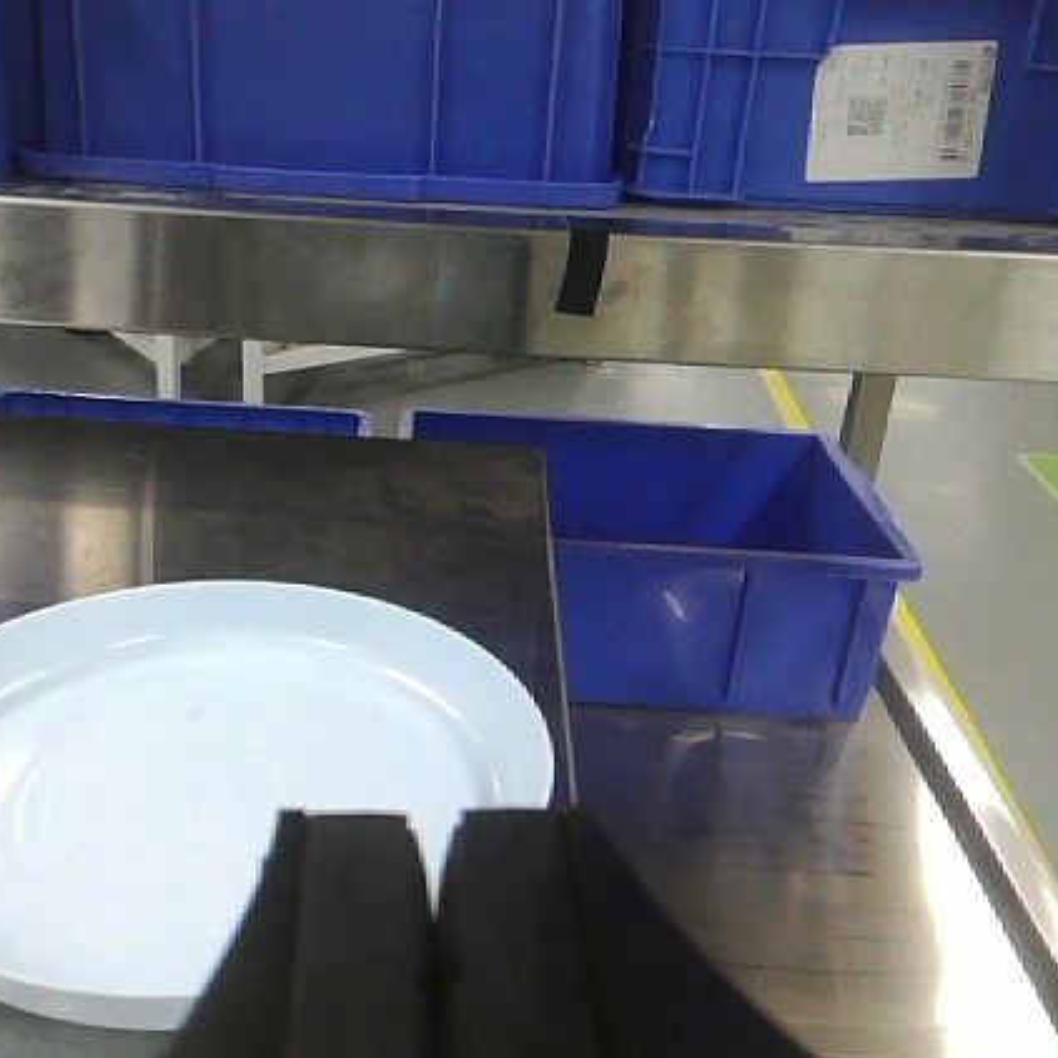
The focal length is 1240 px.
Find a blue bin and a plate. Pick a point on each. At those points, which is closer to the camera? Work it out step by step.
Blue bin: at (317, 99), depth ≈ 73.8 cm
Plate: at (56, 803), depth ≈ 34.6 cm
Comparison: 34.6 < 73.8
Closer to the camera: plate
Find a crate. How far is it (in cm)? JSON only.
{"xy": [730, 562], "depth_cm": 107.6}
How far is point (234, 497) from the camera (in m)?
0.543
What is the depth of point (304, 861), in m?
0.105
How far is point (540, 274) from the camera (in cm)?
58.1
